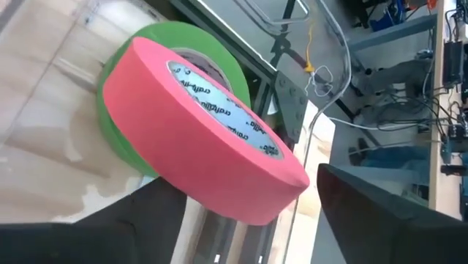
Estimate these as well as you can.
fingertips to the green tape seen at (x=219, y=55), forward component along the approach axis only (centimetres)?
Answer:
Approximately 11.1 centimeters.
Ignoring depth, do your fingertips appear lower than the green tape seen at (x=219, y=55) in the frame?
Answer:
Yes.
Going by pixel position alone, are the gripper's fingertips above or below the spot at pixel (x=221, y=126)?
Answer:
Below.
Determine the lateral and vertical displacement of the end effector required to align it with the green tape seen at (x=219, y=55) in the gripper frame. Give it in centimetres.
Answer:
2.1 centimeters left and 4.7 centimeters up.
